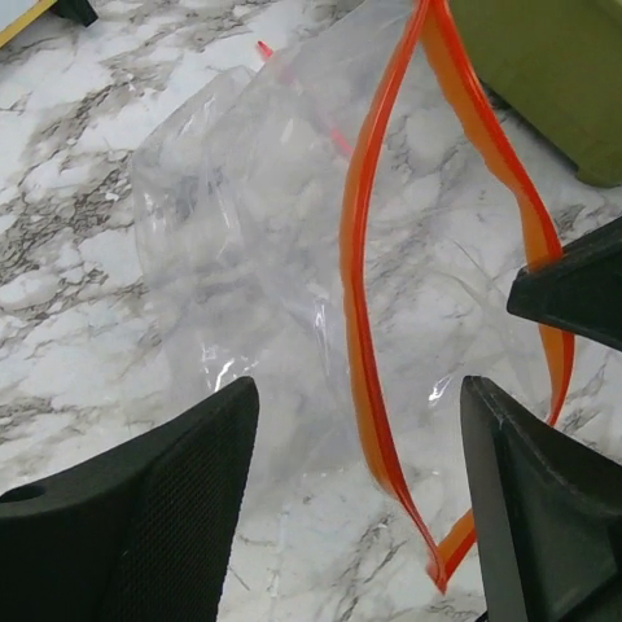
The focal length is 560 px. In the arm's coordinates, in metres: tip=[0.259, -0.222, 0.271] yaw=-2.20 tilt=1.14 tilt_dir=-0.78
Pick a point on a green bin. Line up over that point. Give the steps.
Green bin: at (577, 58)
Where the gripper would land: (255, 428)
Offset right in the image ≈ 0.200 m
Offset up in the image ≈ 0.257 m
Image right, in the arm's axes = (cos(yaw), sin(yaw)) = (cos(-2.20), sin(-2.20)) = (-0.589, -0.808)
Image up, in the arm's axes = (-sin(yaw), cos(yaw)) = (0.808, -0.589)
Move = offset right × image right + offset up × image up = 0.200 × (-0.589, -0.808) + 0.257 × (0.808, -0.589) = (0.090, -0.313) m
New position = tip + move = (0.259, -0.222) + (0.090, -0.313) = (0.349, -0.535) m
Distance to move = √(0.090² + (-0.313)²) = 0.326 m
Lined up to begin with (within 0.02 m)? 0.326 ≥ 0.02, so no
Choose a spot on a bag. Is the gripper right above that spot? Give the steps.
Bag: at (325, 327)
Where the gripper would land: (255, 428)
Offset right in the image ≈ 0.047 m
Offset up in the image ≈ 0.075 m
Image right, in the arm's axes = (cos(yaw), sin(yaw)) = (cos(-2.20), sin(-2.20)) = (-0.589, -0.808)
Image up, in the arm's axes = (-sin(yaw), cos(yaw)) = (0.808, -0.589)
Move = offset right × image right + offset up × image up = 0.047 × (-0.589, -0.808) + 0.075 × (0.808, -0.589) = (0.033, -0.082) m
New position = tip + move = (0.259, -0.222) + (0.033, -0.082) = (0.292, -0.304) m
Distance to move = √(0.033² + (-0.082)²) = 0.088 m
Lined up (within 0.02 m)? 0.088 ≥ 0.02, so no
